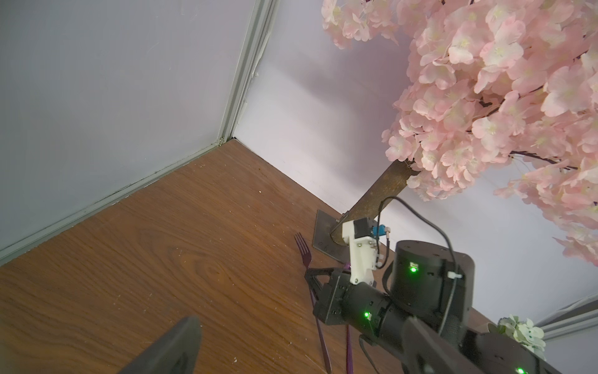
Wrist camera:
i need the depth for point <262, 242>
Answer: About 45.5 cm
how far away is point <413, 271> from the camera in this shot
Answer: About 21.1 cm
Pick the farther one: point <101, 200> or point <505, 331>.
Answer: Point <505, 331>
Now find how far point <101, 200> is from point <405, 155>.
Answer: About 50.5 cm
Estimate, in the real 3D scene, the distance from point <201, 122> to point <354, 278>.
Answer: About 48.6 cm
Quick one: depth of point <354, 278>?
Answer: About 29.0 cm
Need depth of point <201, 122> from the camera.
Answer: About 52.1 cm
